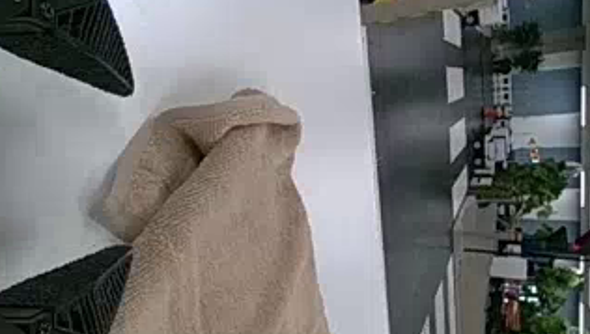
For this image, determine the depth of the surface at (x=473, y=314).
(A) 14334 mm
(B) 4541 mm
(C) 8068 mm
C
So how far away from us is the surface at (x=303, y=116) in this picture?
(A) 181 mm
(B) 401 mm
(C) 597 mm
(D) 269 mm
B
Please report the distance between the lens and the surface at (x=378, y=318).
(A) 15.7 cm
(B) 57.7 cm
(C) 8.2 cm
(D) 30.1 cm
B
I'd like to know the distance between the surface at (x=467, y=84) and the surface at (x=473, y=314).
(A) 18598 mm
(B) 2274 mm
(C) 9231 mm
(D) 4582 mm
D
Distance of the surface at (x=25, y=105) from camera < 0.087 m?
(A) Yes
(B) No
B
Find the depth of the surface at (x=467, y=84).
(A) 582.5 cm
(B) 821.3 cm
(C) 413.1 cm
B
